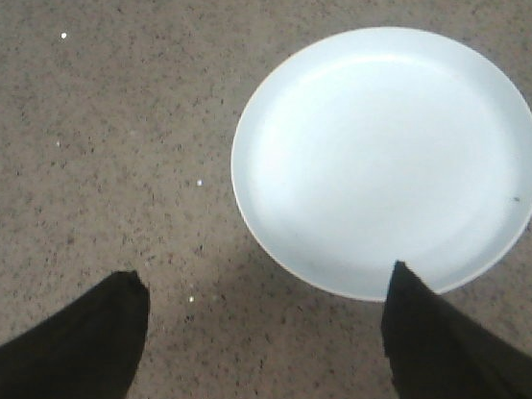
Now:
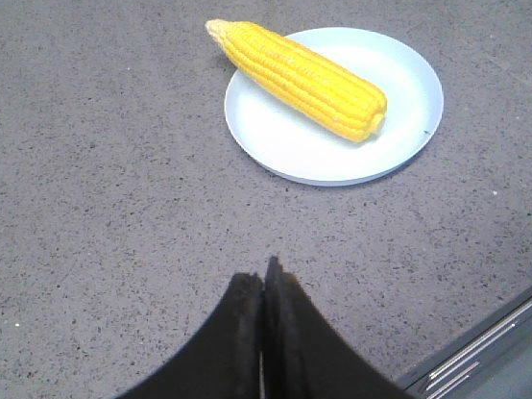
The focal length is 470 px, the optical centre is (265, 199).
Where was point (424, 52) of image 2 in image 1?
[501, 46]
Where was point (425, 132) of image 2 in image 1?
[516, 199]
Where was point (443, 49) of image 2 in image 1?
[527, 40]
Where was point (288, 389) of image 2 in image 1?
on the gripper
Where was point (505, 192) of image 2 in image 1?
out of view
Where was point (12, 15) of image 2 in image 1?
out of view
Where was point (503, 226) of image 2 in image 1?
out of view
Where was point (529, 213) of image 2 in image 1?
out of view
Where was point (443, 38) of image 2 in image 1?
[526, 20]
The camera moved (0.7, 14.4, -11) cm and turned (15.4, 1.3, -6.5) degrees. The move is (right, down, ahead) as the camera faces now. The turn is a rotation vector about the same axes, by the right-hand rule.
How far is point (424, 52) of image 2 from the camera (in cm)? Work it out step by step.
In image 1: (501, 46)
Lens distortion: small
With the camera's turn undone = (501, 46) rotated by (-15.4, -1.3, 6.5) degrees = (486, 203)
Parallax in y = 203 − 52 = 151 px
Pixels from centre = 203 − 199 = 4 px
Depth = (focal length × move down − pixels from centre × move ahead) / parallax = (470 × 14.4 − 4 × (-11)) / 151 = (6768 − (-44)) / 151 = 6812 / 151 = 45.1 cm
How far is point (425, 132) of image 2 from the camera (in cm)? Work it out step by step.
In image 1: (516, 199)
Lens distortion: small
With the camera's turn undone = (516, 199) rotated by (-15.4, -1.3, 6.5) degrees = (504, 357)
Parallax in y = 357 − 132 = 225 px
Pixels from centre = 357 − 199 = 158 px
Depth = (focal length × move down − pixels from centre × move ahead) / parallax = (470 × 14.4 − 158 × (-11)) / 225 = (6768 − (-1738)) / 225 = 8506 / 225 = 37.8 cm
